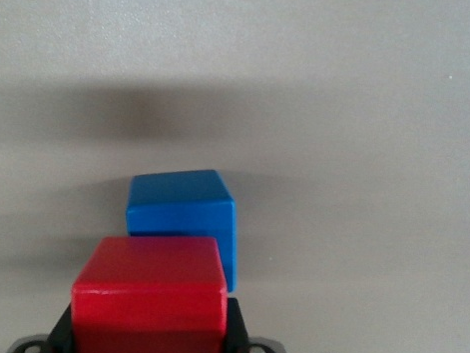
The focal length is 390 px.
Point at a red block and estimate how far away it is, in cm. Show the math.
Pixel: (149, 319)
Endpoints: (72, 325), (227, 325)
Apparent size = 227 - 72 = 155 px
Actual size ≈ 5.1 cm
Distance from the camera = focal length * actual size / apparent size = 390 * 5.1 / 155 = 12.8 cm
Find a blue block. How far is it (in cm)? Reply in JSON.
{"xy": [183, 218], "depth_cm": 17.5}
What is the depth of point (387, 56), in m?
0.207
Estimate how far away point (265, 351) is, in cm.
11.5
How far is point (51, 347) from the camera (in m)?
0.118
